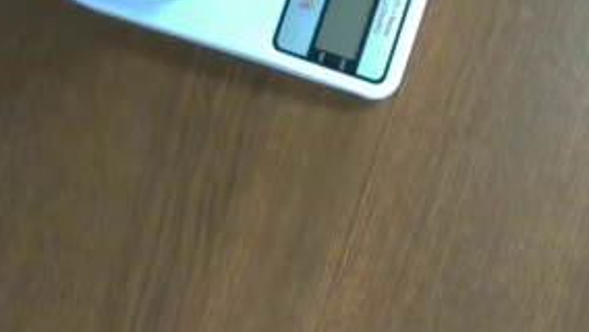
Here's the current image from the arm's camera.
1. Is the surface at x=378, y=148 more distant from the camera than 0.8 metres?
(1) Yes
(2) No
(2)
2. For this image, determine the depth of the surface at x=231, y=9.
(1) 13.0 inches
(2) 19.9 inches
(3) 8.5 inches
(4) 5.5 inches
(1)
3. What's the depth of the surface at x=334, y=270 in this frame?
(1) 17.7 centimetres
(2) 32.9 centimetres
(2)
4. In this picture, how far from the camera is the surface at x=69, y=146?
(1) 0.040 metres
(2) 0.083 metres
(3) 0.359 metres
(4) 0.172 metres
(3)
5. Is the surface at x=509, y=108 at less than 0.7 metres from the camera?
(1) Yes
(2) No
(1)
